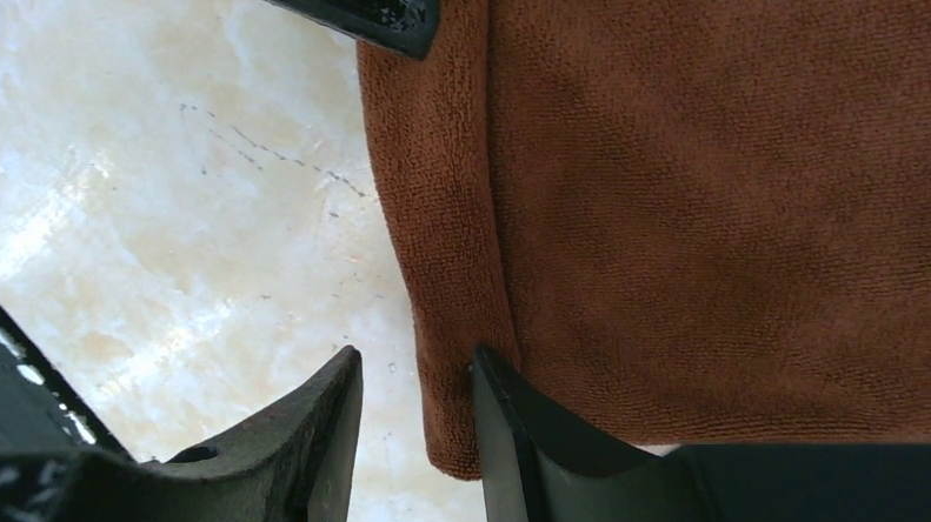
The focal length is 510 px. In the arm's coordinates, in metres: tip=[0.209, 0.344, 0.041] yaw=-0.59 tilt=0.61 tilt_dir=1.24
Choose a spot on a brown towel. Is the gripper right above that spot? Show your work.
Brown towel: pixel (652, 158)
Where the gripper would land: (420, 355)
Gap right in the picture ~ 0.060 m
Gap up in the picture ~ 0.057 m
Picture right, in the arm's axes = (cos(yaw), sin(yaw)) = (cos(-0.59), sin(-0.59)) = (0.831, -0.556)
Picture up, in the arm's axes = (-sin(yaw), cos(yaw)) = (0.556, 0.831)
Move = gap right * picture right + gap up * picture up = 0.060 * (0.831, -0.556) + 0.057 * (0.556, 0.831) = (0.082, 0.014) m
New position = tip + move = (0.209, 0.344) + (0.082, 0.014) = (0.291, 0.358) m
Distance to move = sqrt(0.082**2 + 0.014**2) = 0.083 m
Lined up (within 0.02 m)? 0.083 >= 0.02, so no
